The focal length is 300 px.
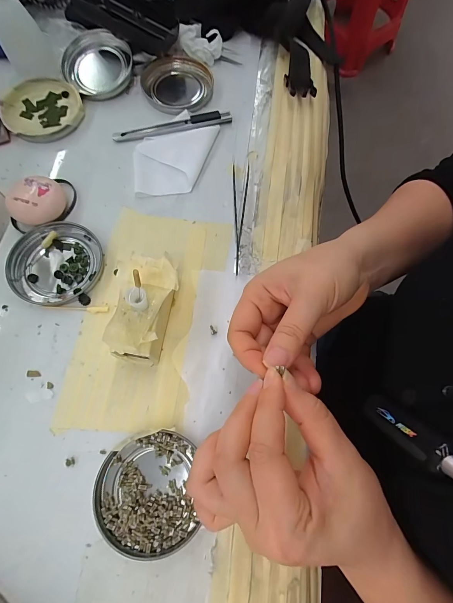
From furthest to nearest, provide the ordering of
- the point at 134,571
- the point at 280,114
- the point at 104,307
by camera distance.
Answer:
1. the point at 280,114
2. the point at 104,307
3. the point at 134,571

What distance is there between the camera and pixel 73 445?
0.225m

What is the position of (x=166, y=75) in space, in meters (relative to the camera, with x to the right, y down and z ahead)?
(-0.069, -0.262, 0.361)

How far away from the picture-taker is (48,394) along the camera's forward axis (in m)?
0.237

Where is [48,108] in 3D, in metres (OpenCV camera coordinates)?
(-0.191, -0.208, 0.338)

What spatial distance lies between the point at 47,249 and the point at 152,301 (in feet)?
0.415

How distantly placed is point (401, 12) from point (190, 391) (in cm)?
228.7

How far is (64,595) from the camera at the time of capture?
192 mm

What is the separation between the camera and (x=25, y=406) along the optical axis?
0.234m

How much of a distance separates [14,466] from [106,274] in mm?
163

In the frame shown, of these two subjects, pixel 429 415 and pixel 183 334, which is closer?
pixel 429 415

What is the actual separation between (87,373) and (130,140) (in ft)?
0.791

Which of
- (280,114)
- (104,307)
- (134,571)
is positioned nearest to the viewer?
(134,571)

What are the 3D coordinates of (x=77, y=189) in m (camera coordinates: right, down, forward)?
(-0.148, -0.111, 0.307)

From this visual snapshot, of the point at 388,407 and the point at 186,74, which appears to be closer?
the point at 388,407

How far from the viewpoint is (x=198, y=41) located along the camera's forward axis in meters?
0.358

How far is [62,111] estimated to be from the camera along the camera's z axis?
0.338 m

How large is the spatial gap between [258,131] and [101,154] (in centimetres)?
17.0

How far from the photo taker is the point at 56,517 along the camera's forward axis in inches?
8.23

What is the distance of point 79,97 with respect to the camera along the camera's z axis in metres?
0.333

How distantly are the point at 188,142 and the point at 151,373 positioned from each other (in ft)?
0.789

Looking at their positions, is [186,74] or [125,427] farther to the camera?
[186,74]

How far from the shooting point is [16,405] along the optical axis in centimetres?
23.4
